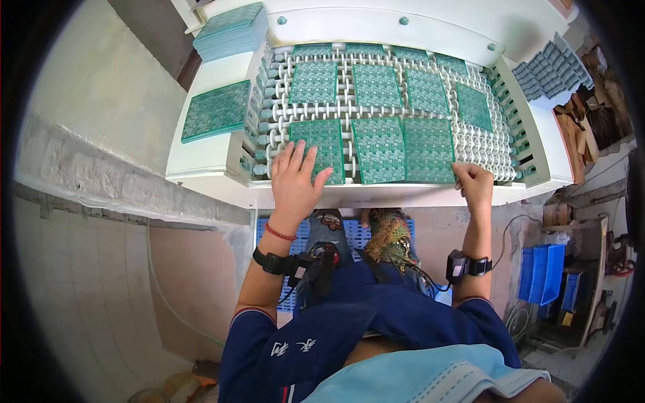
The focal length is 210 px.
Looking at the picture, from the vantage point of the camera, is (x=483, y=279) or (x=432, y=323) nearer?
(x=432, y=323)

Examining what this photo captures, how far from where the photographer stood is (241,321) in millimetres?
292

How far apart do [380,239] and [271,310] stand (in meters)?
0.41

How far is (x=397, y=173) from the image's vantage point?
38.1 cm

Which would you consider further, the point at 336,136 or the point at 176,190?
the point at 176,190

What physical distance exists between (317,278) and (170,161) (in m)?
0.41

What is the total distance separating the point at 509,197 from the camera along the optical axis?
1.969 feet

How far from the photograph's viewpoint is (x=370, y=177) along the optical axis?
1.249 ft

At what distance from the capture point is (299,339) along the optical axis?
0.754 feet

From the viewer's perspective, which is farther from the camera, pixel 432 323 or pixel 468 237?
pixel 468 237

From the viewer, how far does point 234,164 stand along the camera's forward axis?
33.2 cm

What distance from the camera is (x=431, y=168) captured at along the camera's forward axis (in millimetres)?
365

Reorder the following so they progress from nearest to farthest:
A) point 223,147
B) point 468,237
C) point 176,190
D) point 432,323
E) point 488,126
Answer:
1. point 432,323
2. point 223,147
3. point 468,237
4. point 488,126
5. point 176,190

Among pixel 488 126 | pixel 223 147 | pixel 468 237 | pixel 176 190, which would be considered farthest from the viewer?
pixel 176 190

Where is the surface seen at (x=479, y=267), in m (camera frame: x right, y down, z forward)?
(0.289, 0.124, 0.308)

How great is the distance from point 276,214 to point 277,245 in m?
0.06

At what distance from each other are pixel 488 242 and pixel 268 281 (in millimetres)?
422

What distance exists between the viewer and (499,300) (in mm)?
1156

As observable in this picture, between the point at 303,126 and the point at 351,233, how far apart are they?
3.170ft

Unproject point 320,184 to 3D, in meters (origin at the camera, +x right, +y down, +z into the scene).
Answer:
(-0.017, -0.033, 0.361)

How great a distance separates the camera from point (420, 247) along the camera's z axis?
3.545 feet

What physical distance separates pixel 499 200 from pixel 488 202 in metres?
0.55

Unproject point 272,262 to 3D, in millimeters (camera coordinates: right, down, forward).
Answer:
(-104, 106, 354)
